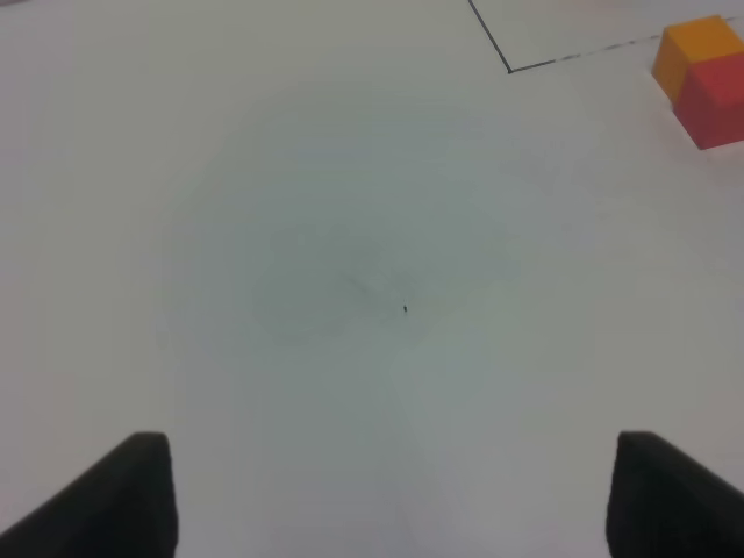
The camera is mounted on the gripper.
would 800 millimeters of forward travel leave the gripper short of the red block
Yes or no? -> no
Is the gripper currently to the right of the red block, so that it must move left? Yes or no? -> no
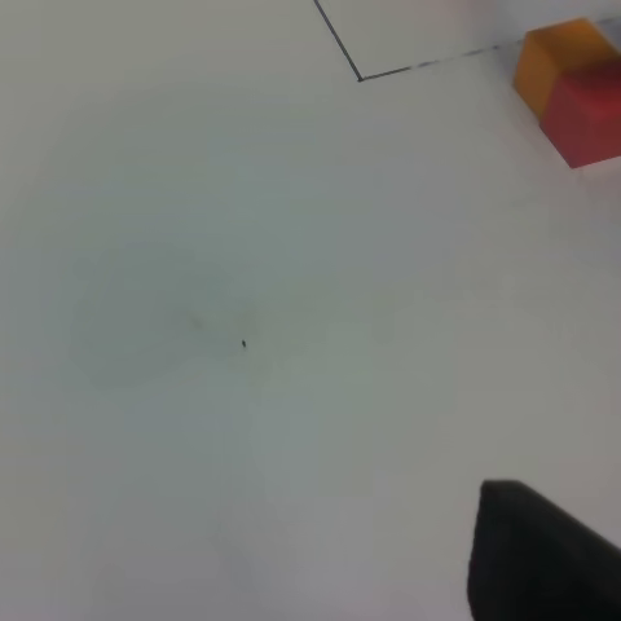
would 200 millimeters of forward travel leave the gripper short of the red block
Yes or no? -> yes
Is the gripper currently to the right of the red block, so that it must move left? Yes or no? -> no
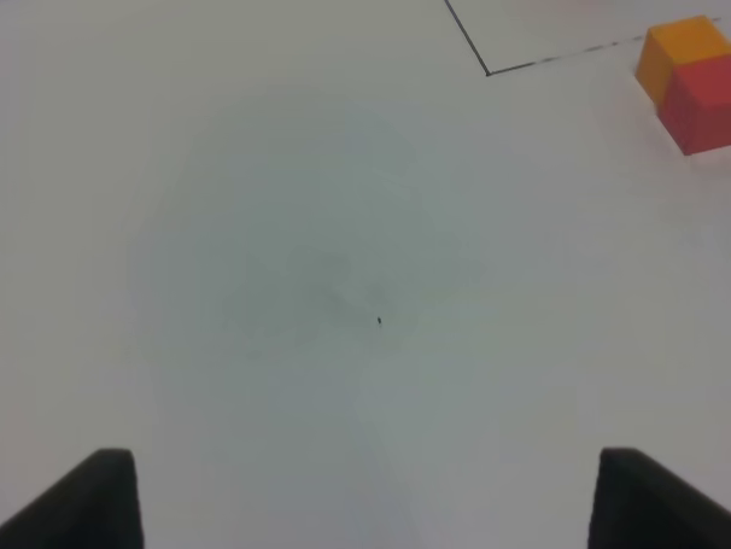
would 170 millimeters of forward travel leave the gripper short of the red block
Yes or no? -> yes
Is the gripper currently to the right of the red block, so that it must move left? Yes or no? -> no
